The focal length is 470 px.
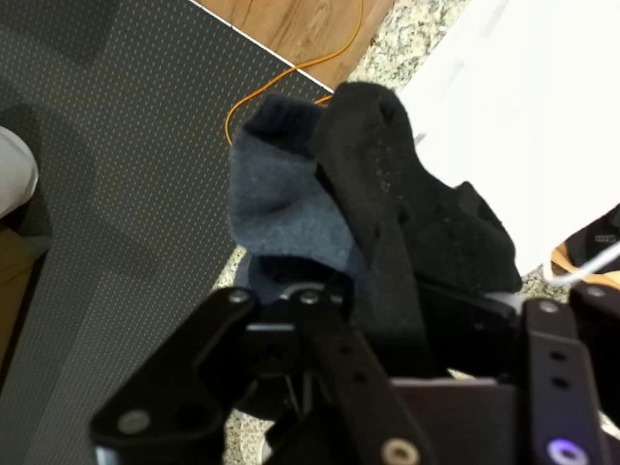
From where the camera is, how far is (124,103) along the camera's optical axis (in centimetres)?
165.2

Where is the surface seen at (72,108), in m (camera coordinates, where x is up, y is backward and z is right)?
(0.456, -1.704, -0.878)

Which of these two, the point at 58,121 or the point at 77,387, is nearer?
the point at 58,121

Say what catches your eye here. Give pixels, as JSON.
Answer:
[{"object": "bag", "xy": [528, 110]}, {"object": "held sock", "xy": [373, 174]}]

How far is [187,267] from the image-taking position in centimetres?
185.6

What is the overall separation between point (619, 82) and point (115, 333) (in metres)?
2.09

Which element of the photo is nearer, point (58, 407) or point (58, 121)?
point (58, 121)

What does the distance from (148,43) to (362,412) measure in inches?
67.10

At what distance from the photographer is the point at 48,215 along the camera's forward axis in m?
1.92

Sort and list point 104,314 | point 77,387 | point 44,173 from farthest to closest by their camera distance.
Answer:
point 77,387, point 104,314, point 44,173

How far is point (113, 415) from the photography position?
83 mm

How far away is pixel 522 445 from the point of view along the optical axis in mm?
76

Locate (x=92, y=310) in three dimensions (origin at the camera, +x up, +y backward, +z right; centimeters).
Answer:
(-34.6, -205.5, -96.5)

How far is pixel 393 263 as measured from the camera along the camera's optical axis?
13.0cm

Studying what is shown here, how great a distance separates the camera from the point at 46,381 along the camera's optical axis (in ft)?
7.54

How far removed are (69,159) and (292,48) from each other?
0.97 metres

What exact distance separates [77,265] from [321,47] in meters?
1.35

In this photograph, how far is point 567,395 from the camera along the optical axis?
0.08 metres
